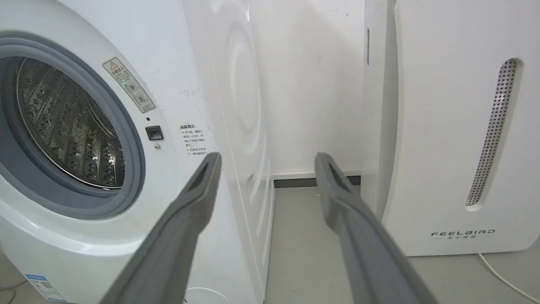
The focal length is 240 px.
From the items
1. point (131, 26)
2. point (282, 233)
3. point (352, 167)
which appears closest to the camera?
point (131, 26)

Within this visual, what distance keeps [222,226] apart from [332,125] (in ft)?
1.909

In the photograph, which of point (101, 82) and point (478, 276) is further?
point (478, 276)

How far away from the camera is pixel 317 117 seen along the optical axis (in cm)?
83.8

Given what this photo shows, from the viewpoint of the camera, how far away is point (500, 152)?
45.8cm

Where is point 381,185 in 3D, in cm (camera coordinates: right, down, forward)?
(27.0, 8.1, 57.9)

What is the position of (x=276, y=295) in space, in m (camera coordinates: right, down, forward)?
(0.015, 0.366, 0.606)

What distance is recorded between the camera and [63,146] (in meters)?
0.560

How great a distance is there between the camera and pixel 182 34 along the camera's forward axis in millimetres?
266

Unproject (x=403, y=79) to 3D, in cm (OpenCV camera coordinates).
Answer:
(23.5, -12.8, 41.7)

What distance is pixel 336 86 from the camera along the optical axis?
30.71 inches

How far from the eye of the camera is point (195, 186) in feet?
0.300

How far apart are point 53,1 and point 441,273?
3.013 feet

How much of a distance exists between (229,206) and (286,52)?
1.845 ft

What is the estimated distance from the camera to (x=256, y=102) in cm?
68.1

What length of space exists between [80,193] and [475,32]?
2.651 feet

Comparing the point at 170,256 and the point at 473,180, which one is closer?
the point at 170,256

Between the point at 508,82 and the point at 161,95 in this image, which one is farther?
the point at 508,82

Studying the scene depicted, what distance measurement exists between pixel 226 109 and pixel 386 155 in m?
0.375

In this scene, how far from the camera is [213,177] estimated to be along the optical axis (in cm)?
9.7

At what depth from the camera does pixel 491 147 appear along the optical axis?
0.463 metres

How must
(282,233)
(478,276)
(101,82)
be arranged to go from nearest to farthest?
(101,82)
(478,276)
(282,233)

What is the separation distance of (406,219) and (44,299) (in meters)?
1.038
